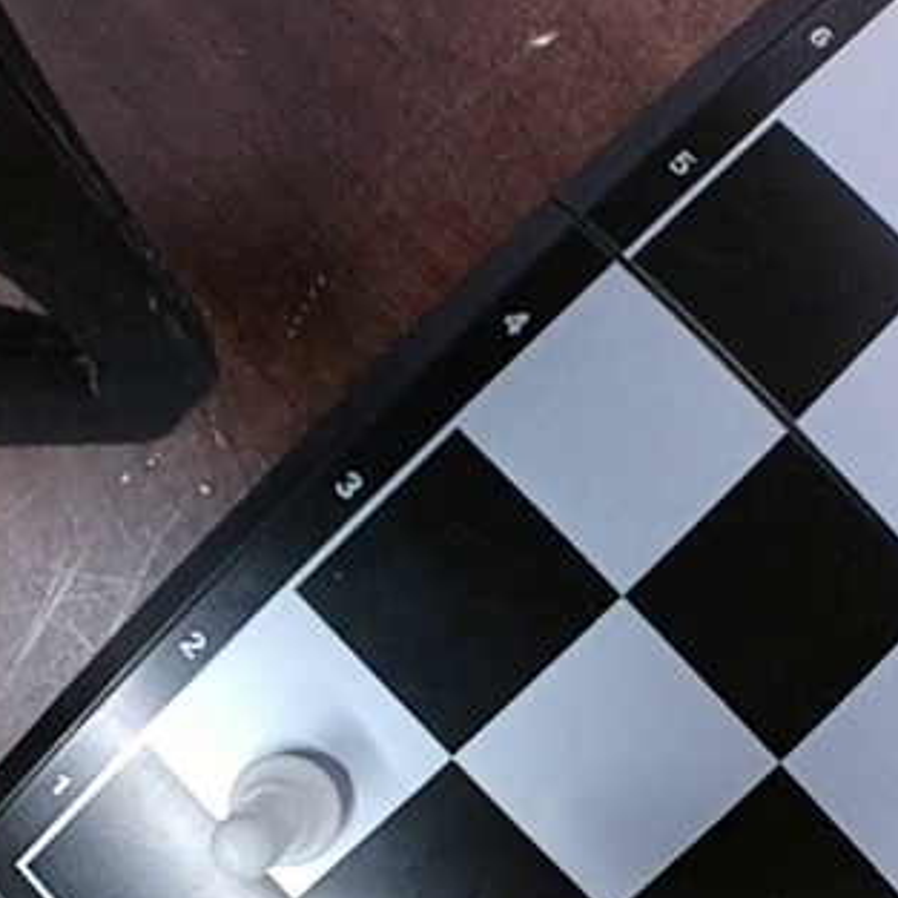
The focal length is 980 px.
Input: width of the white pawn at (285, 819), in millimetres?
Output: About 14 millimetres
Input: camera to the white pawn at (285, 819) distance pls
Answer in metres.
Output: About 0.122 metres
